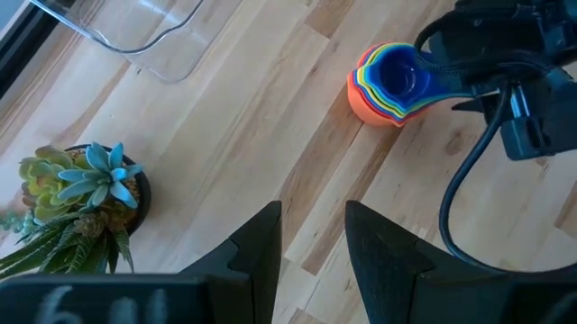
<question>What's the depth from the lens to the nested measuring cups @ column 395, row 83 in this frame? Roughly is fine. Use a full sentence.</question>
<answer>From the lens, the nested measuring cups @ column 395, row 83 is about 30 cm away.</answer>
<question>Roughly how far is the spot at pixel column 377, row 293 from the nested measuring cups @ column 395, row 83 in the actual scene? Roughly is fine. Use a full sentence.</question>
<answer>The 3D distance between the spot at pixel column 377, row 293 and the nested measuring cups @ column 395, row 83 comes to 26 cm.</answer>
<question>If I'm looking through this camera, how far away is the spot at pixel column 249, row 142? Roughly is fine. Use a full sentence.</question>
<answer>Measured from the camera, the spot at pixel column 249, row 142 is 34 cm away.</answer>
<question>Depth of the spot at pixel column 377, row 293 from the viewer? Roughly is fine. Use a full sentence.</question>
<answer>The camera sees the spot at pixel column 377, row 293 at a depth of 8 cm.</answer>
